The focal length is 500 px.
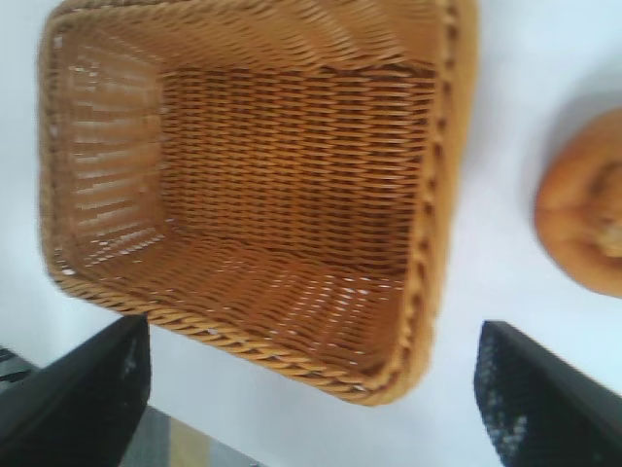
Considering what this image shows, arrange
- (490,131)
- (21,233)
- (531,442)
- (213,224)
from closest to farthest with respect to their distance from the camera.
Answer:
(531,442)
(490,131)
(213,224)
(21,233)

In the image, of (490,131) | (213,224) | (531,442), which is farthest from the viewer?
(213,224)

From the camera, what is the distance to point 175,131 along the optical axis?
0.37 meters

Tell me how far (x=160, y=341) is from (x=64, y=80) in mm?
223

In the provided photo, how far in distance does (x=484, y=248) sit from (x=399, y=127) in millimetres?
81

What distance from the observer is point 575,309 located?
0.25m

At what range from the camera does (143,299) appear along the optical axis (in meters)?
0.30

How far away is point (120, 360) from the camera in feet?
0.33

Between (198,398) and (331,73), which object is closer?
(331,73)

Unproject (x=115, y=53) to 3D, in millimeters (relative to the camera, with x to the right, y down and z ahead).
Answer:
(-137, -113, 328)

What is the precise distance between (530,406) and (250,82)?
27.8 centimetres

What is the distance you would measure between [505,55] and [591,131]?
0.180 feet

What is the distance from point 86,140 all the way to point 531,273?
0.29 m

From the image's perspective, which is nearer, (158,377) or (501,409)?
(501,409)

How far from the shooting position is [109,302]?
30.6 cm

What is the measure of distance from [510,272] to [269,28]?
7.06 inches

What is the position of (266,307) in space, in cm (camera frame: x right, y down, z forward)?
(-3.1, 4.7, 27.6)

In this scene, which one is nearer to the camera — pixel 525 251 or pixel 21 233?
pixel 525 251

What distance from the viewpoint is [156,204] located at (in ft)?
1.27

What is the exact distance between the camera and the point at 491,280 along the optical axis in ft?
0.88

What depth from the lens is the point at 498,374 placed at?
0.357ft

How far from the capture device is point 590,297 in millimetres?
247

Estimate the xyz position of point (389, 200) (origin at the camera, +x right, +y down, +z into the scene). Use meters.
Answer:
(0.040, -0.013, 0.288)
